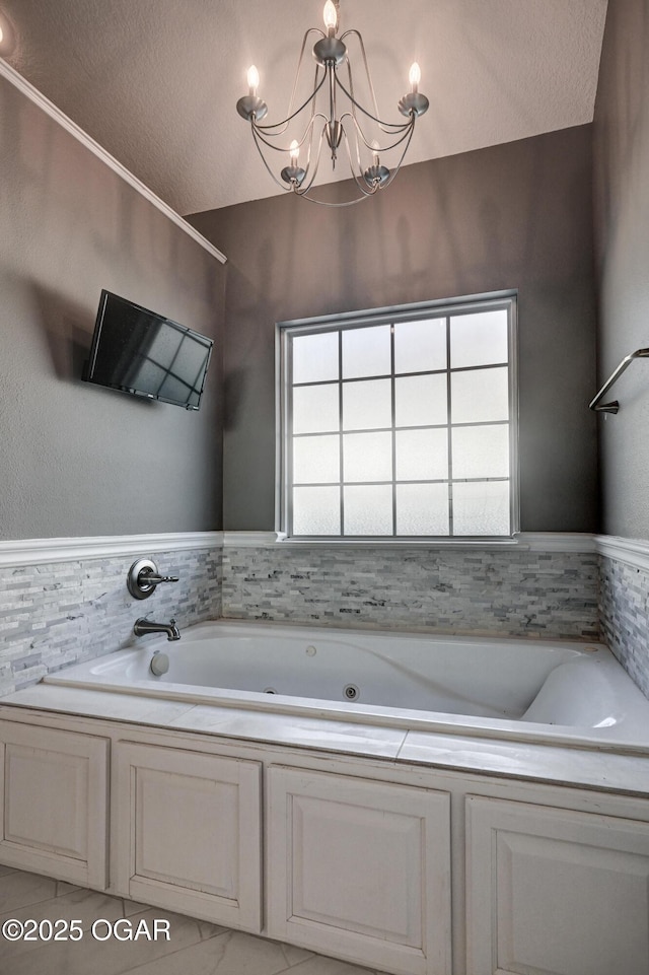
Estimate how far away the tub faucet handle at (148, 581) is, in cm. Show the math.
Edges: (135, 599), (177, 577)
Physical size ≈ 20.7 cm
Size in pixels = √((177 − 135)² + (599 − 577)²) = 47 px
Focal length ≈ 530 px
Distance from the camera = focal length × physical size / size in pixels = 530 × 20.7 / 47 = 233.4 cm
